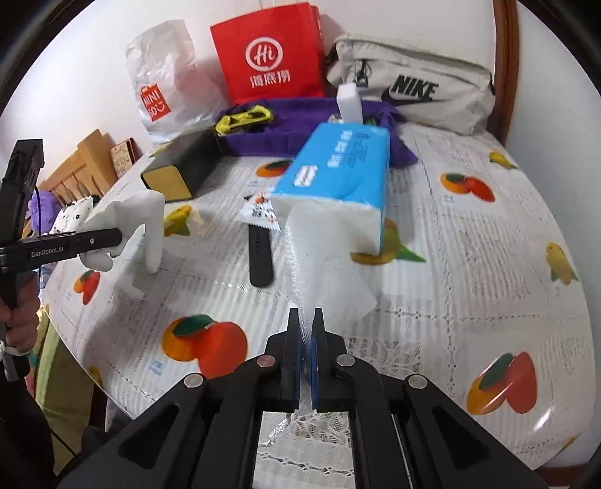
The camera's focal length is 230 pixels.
**Estimate how far from the lens the surface at <387, 101> is. Measure in millimetres.**
360

**If you stretched a string from the surface at <235, 190> straight to the surface at <174, 181>, how long would it be in millimetres?**
89

**Find the distance between the surface at <314, 127> and the camera. Measure in millimetres.**
369

**Let me know the depth of the surface at <174, 181>. Measure in millimetres.**
264

**Measure the surface at <387, 101> to the surface at <314, 127>, straight line. Measure in millimetres.**
160

**How much distance separates the camera from the surface at <449, 237> in millimetres?**
193

**For this image, determine the depth of the surface at <153, 207>. Measure in millimetres.**
200

